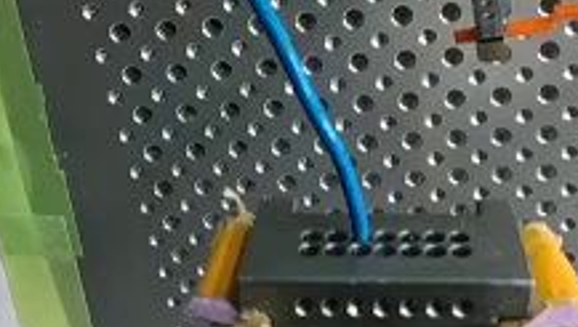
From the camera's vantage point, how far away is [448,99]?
348 mm

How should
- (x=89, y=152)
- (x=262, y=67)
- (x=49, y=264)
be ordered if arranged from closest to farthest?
(x=262, y=67)
(x=89, y=152)
(x=49, y=264)

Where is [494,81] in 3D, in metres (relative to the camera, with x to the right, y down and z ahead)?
(0.087, -0.035, 0.334)

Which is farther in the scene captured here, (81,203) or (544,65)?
(81,203)

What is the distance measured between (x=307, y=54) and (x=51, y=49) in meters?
0.111

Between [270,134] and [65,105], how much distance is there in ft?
0.305

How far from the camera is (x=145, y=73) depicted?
359 millimetres

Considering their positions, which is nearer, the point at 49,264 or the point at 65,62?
the point at 65,62

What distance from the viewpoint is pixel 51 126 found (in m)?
0.381

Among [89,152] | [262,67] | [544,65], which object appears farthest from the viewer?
[89,152]

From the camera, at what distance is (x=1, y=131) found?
38.7cm

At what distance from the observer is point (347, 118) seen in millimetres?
355

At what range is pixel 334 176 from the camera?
0.378m

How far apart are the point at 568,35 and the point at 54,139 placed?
0.236 metres

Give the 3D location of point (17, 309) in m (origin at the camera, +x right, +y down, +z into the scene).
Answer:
(-0.142, 0.077, 0.448)

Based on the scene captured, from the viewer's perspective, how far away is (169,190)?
395mm

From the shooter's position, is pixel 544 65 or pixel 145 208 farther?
pixel 145 208

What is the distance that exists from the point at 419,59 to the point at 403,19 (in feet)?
0.060

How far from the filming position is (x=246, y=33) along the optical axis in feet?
1.117

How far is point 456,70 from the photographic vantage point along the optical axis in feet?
1.097

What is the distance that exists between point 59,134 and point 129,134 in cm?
3.1

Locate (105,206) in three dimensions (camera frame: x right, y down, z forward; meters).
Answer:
(-0.088, 0.020, 0.402)

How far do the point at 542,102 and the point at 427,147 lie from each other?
0.179ft
